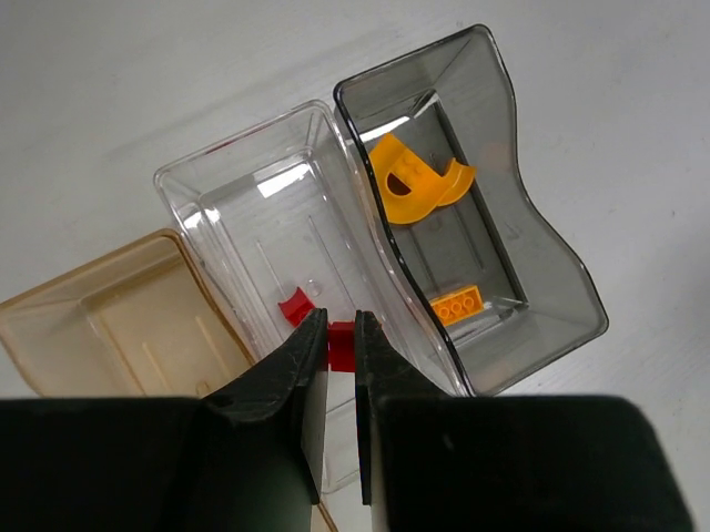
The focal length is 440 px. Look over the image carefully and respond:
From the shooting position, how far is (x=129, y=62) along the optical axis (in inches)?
9.16

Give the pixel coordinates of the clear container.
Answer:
(222,211)

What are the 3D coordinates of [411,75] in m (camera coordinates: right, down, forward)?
(0.026, -0.098, 0.216)

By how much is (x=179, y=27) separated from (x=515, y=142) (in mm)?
191

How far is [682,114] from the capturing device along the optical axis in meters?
0.288

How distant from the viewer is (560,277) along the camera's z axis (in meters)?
0.226

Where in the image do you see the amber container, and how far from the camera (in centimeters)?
(100, 321), 23.6 centimeters

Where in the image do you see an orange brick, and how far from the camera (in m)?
(460,305), 0.255 m

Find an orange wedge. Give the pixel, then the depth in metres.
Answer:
(415, 184), 0.242 metres

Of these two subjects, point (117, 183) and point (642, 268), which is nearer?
point (117, 183)

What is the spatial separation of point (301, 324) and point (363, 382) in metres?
0.048

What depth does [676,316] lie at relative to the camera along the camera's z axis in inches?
11.59

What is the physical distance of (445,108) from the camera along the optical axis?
25.7 cm

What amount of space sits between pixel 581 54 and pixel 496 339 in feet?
0.624

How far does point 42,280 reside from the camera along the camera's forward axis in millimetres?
230

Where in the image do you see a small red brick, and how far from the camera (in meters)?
(343, 347), 0.130 meters

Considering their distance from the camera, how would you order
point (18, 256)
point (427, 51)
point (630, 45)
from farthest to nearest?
point (630, 45) → point (18, 256) → point (427, 51)

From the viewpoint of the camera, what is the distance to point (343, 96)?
0.190 metres

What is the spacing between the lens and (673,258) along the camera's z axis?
292mm

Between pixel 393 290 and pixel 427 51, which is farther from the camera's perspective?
pixel 393 290

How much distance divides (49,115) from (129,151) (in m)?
0.043

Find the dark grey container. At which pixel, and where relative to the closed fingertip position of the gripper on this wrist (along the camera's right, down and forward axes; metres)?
[555,277], offset (0.111, -0.013, 0.081)

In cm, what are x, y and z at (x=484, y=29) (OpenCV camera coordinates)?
(5.7, -11.1, 19.6)
